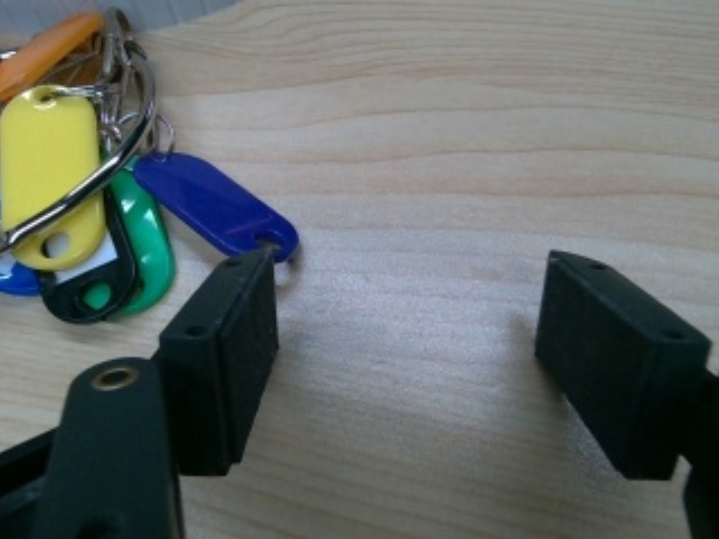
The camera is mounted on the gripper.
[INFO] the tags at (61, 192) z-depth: 11.1 cm
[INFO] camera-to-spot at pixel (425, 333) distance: 10.9 cm
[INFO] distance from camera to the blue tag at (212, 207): 11.5 cm
